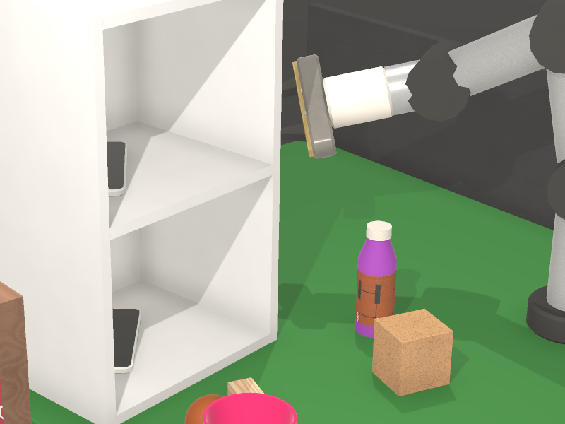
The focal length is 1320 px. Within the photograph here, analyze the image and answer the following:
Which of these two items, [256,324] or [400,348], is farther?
[256,324]

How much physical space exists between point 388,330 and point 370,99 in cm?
30.9

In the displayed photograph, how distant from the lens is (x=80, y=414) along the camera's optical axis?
1.412 metres

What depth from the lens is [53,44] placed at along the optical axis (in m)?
1.264

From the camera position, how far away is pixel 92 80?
1.241m

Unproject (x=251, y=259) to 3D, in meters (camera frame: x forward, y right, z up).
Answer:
(1.552, -0.037, -0.056)

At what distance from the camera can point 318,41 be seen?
2.178 metres

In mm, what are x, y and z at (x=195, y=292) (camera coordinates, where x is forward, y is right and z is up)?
(1635, -108, -100)

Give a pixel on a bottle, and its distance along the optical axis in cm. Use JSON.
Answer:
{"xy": [375, 278], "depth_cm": 155.8}

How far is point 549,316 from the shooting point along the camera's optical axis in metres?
1.577

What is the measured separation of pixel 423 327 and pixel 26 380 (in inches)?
27.79

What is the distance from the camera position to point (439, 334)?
1455mm

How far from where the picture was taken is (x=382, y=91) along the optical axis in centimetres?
161.0

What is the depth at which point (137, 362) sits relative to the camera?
149.7 centimetres

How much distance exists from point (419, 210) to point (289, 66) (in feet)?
11.252

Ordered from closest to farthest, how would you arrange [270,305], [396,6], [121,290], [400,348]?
1. [400,348]
2. [270,305]
3. [121,290]
4. [396,6]

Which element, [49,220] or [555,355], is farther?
[555,355]

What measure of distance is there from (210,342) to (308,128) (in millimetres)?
289
